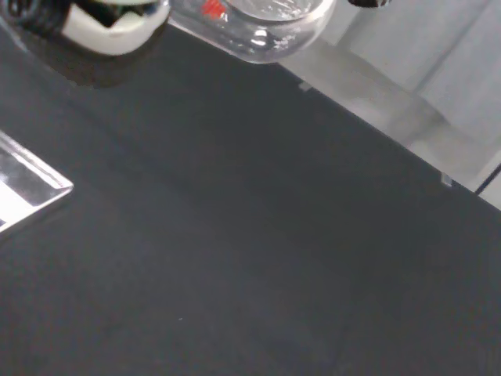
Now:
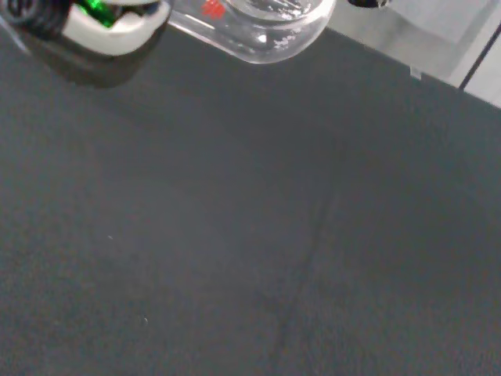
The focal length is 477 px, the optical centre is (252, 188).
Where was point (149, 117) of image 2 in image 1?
[219, 206]
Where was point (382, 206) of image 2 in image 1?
[405, 313]
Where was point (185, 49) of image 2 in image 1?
[250, 141]
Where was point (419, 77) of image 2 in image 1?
[449, 185]
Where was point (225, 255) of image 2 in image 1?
[271, 344]
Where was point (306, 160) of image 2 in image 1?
[344, 260]
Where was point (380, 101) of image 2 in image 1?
[413, 207]
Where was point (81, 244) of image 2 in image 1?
[162, 319]
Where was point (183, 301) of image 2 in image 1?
out of view
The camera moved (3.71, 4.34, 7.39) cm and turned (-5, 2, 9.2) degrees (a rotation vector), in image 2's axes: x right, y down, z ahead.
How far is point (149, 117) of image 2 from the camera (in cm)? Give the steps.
Same point in image 1: (219, 206)
Lens distortion: small
With the camera's turn undone = (219, 206) rotated by (5, -2, -9.2) degrees = (202, 171)
Disparity in y = 171 - 117 = 54 px
Pixels from centre = 171 - 188 = -17 px
Depth = (focal length × move down - pixels from centre × move ahead) / disparity = (477 × 4.34 - (-17) × 7.39) / 54 = (2070.18 - (-125.63)) / 54 = 2195.81 / 54 = 40.7 cm
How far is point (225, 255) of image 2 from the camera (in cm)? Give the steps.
Same point in image 1: (271, 344)
Lens distortion: small
With the camera's turn undone = (271, 344) rotated by (5, -2, -9.2) degrees = (275, 295)
Disparity in x = 275 - 225 = 50 px
Pixels from centre = 275 - 252 = 23 px
Depth = (focal length × move right - pixels from centre × move ahead) / disparity = (477 × 3.71 - 23 × 7.39) / 50 = (1769.67 - 169.97) / 50 = 1599.7 / 50 = 32.0 cm
